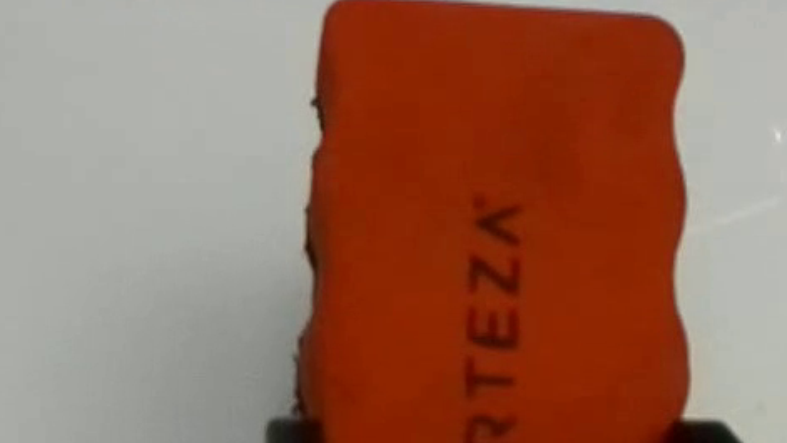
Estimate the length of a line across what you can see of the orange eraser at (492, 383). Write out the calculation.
Physical span ≈ 5.2 cm
Edge pixels: (299, 388), (687, 379)
Span in the image = √((687 - 299)² + (388 - 379)²) = 388 px
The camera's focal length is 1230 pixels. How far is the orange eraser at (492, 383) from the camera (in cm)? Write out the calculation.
Depth = focal length · physical span / span in the image = 1230 · 5.2 / 388 = 16.5 cm
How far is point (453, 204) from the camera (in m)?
0.17
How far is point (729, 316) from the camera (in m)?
0.27
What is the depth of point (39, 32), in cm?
29.2
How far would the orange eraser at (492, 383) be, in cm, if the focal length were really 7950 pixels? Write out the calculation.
Depth = focal length · physical span / span in the image = 7950 · 5.2 / 388 = 106.5 cm
